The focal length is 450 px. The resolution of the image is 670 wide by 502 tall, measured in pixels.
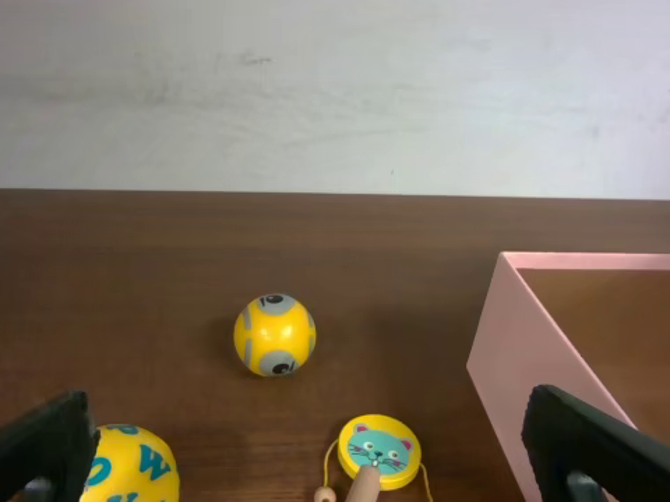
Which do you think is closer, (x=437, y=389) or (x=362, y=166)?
(x=437, y=389)

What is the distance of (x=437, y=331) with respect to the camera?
39.0cm

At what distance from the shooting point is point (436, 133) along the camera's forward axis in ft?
1.973

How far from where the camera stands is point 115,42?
0.510 metres

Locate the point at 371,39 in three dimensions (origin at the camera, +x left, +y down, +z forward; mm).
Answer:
(-43, -250, 536)

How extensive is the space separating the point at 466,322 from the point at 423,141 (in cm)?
29.0

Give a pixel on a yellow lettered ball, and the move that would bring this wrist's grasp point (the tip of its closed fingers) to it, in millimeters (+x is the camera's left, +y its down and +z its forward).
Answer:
[131, 467], offset (88, 66, 108)

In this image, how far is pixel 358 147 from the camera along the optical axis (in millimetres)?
600

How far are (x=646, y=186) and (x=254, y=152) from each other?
562 mm

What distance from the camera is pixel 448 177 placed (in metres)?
0.634

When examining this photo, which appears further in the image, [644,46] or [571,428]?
[644,46]

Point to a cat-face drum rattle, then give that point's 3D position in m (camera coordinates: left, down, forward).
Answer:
[381, 449], at (-0.028, 0.119, 0.272)

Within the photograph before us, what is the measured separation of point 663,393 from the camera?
343 mm

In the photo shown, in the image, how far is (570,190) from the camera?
66.2 centimetres

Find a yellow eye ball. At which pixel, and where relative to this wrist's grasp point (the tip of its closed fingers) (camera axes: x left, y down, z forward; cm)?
[272,335], offset (3.7, 2.3, 20.8)

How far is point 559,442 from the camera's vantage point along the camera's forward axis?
85 millimetres

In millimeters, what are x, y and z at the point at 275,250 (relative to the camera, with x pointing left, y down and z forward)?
(65, -1, 488)

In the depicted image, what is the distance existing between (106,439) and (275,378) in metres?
0.136

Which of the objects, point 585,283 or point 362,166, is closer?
point 585,283

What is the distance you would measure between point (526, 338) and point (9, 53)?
24.02 inches
